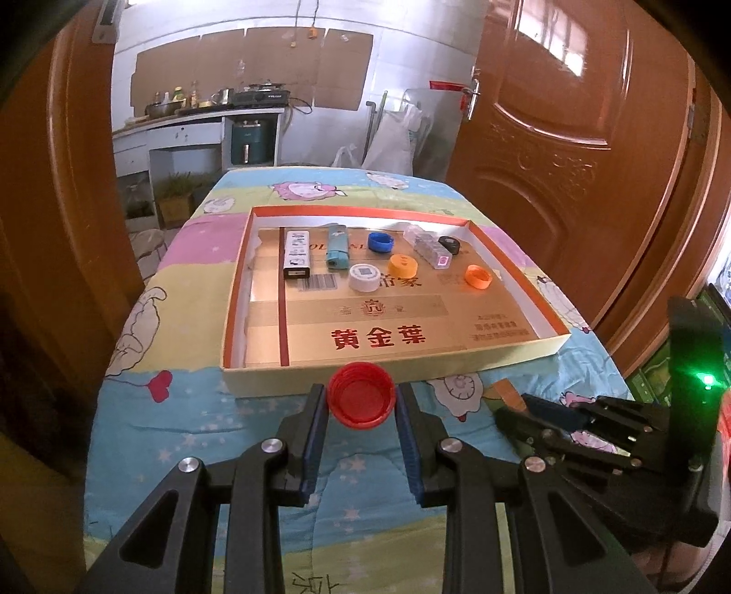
In camera coordinates, pixel 275,371 has a depth of 15 centimetres.
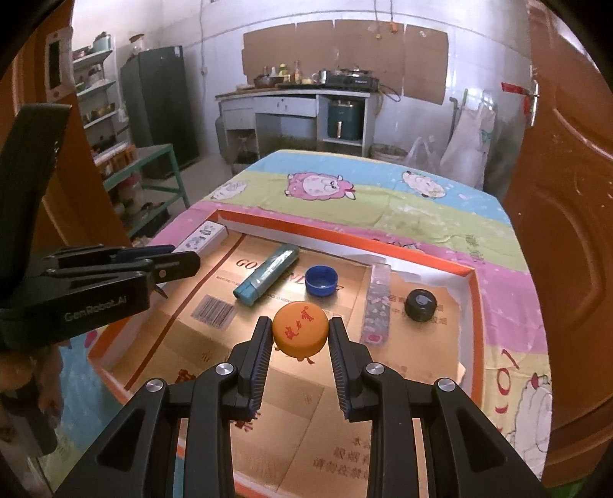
In camera coordinates, pixel 323,130 has a depth of 147 centimetres.
